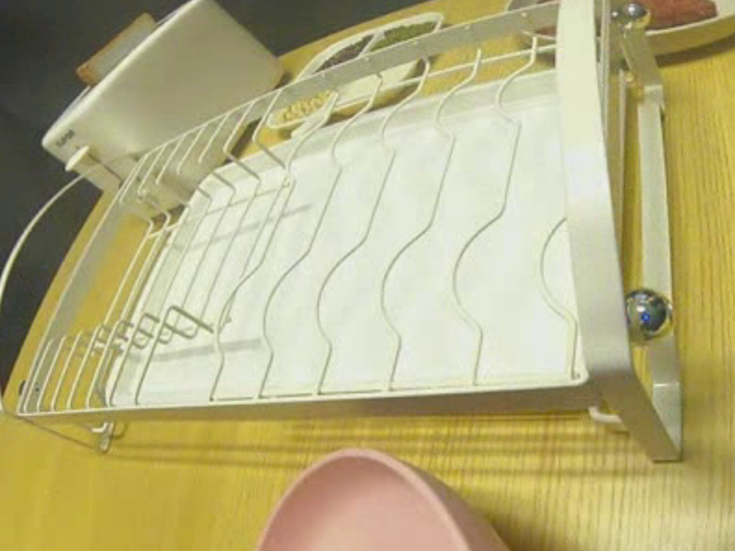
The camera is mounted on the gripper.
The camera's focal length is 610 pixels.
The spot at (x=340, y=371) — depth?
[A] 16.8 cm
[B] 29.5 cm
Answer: B
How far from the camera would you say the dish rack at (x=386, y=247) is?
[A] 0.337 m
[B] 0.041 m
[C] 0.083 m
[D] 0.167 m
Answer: A
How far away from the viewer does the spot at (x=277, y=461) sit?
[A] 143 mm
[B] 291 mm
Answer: B
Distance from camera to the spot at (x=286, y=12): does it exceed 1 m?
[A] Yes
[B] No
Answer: B
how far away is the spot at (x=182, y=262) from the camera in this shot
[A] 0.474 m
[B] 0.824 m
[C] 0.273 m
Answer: A
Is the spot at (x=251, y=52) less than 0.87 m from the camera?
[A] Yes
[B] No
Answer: A
